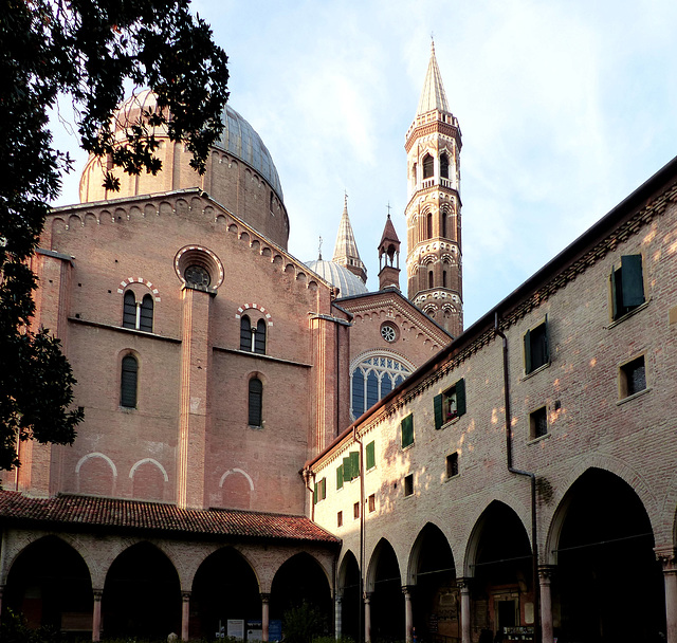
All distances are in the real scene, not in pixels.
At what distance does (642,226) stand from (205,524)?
1741 centimetres

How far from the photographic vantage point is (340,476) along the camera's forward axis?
28.1 meters

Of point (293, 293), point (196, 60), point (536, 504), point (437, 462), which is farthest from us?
point (293, 293)

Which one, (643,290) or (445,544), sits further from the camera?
(445,544)

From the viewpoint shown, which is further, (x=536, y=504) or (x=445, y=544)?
(x=445, y=544)

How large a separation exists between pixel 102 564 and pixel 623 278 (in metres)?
17.3

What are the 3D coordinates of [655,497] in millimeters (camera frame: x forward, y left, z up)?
(13125, -4912, -2731)

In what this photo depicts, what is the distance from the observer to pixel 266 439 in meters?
30.4

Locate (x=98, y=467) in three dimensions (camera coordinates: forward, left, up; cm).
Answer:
(2711, 767, -469)

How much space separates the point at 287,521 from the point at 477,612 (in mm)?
8056

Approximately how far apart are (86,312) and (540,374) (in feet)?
54.9

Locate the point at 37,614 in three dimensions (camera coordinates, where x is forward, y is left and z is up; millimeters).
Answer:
(25172, 8949, -8728)

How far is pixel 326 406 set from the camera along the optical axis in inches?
1232

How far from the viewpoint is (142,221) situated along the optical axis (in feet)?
99.2

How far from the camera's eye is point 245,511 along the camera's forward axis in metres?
29.2

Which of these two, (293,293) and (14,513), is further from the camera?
(293,293)

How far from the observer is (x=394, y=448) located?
950 inches

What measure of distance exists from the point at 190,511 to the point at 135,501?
1.79m

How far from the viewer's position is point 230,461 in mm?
29391

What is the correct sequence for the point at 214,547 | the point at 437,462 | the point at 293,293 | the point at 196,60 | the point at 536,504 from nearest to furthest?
the point at 196,60 → the point at 536,504 → the point at 437,462 → the point at 214,547 → the point at 293,293

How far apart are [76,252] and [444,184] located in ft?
113

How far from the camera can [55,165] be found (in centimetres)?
1286

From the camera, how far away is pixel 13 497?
80.5ft
